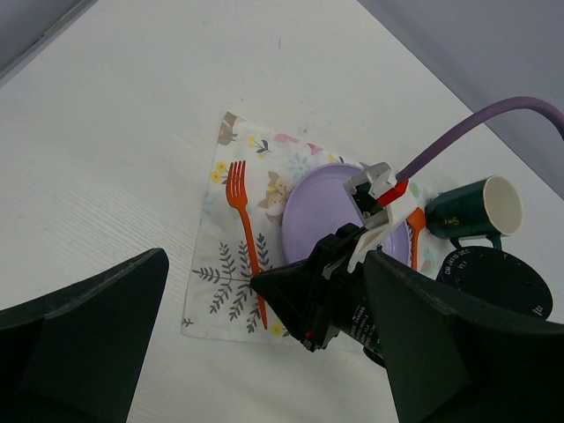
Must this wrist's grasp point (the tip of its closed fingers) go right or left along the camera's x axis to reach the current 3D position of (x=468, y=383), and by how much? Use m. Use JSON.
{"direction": "right", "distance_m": 0.045}

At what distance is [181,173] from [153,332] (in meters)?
0.172

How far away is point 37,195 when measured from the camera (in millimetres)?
325

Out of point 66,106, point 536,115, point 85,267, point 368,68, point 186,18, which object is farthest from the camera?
point 536,115

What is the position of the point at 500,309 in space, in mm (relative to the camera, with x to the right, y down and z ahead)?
(55, 23, 84)

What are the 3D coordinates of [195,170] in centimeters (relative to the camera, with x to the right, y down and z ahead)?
(-9.4, -5.3, 39.4)

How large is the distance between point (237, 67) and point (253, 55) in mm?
33

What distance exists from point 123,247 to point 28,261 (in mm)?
81

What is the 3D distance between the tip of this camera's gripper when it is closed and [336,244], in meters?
0.124

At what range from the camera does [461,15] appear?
1.828 feet

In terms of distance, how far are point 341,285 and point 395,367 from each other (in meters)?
0.136

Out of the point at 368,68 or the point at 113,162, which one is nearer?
the point at 113,162

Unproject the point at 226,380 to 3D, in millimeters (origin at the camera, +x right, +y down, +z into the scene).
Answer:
(-54, 173, 364)

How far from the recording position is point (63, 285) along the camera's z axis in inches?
12.56

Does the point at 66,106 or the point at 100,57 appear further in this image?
the point at 100,57

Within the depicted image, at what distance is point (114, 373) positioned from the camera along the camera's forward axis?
0.336 feet

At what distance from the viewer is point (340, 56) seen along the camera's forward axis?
529mm

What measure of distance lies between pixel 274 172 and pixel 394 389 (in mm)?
344

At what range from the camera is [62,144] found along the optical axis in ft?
1.123

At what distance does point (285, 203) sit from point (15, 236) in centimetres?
28.1

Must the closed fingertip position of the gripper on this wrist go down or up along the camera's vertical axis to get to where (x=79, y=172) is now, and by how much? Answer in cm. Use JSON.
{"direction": "up", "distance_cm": 6.2}

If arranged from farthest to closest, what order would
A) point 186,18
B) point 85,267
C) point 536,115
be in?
point 536,115, point 186,18, point 85,267

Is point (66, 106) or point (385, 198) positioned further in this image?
point (66, 106)

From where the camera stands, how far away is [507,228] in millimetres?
449

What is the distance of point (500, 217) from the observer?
0.448 metres

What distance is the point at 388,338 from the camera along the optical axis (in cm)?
12.0

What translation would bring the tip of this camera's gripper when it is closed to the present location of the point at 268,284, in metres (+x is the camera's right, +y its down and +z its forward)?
(-0.003, 0.047, 0.176)
